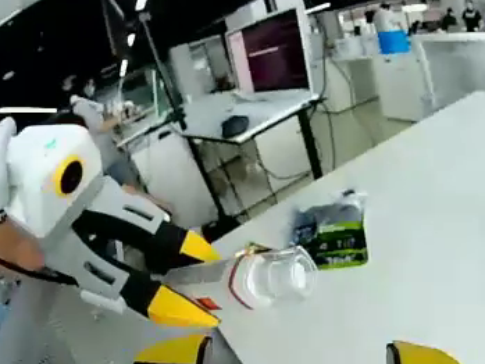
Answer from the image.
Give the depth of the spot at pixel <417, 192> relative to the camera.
0.420 m
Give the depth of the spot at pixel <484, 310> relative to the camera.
0.198 m
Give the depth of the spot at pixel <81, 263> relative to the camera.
0.171 m
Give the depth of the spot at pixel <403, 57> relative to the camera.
2.273 m
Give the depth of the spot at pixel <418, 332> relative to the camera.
0.217 m
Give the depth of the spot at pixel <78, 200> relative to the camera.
0.184 m
